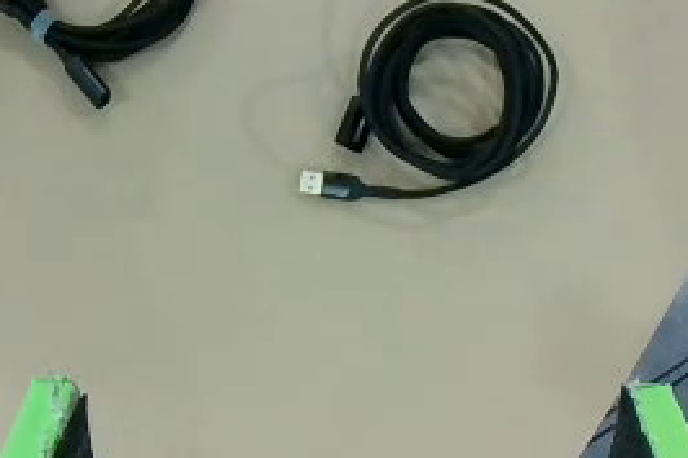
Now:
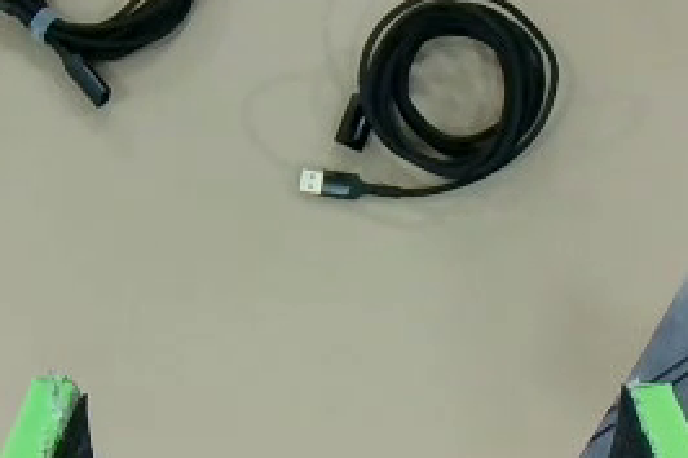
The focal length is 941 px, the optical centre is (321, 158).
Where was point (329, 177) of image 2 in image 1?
[329, 178]
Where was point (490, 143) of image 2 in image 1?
[489, 145]
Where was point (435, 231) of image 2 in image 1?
[435, 233]
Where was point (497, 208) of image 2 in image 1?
[497, 210]
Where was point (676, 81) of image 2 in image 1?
[675, 83]
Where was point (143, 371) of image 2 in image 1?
[143, 372]
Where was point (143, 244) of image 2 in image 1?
[143, 246]
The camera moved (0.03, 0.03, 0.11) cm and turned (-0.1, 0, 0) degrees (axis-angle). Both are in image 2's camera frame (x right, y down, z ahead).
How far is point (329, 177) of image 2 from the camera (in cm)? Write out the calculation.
In image 1: (329, 178)
Lens distortion: small
Without the rotation = (329, 178) rotated by (0.1, 0, 0) degrees = (329, 176)
Parallax in y = 176 - 177 = -1 px, too small to triangulate
Depth: about 52.6 cm
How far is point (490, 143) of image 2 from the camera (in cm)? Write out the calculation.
In image 1: (489, 145)
Lens distortion: small
Without the rotation = (489, 145) rotated by (0.1, 0, 0) degrees = (489, 143)
Parallax in x = 489 - 490 = -1 px, too small to triangulate
Depth: about 53.2 cm
